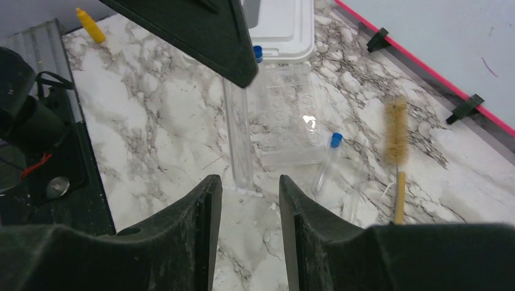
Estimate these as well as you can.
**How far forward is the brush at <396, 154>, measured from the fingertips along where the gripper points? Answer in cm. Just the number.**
10.8

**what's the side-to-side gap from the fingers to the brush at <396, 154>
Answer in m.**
right 0.165

